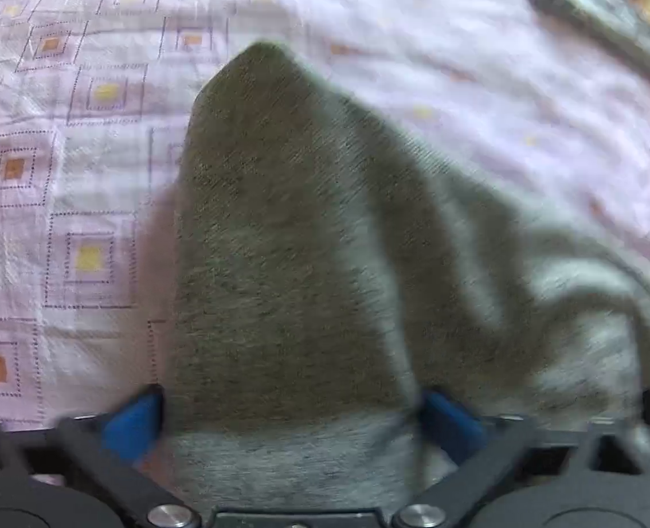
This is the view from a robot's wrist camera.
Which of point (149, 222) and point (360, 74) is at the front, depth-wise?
Point (149, 222)
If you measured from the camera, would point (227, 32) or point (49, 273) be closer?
Point (49, 273)
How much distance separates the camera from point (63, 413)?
0.120 m
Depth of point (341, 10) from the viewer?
0.237 m
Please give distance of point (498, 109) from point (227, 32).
0.167 m
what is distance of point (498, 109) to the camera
0.241 m
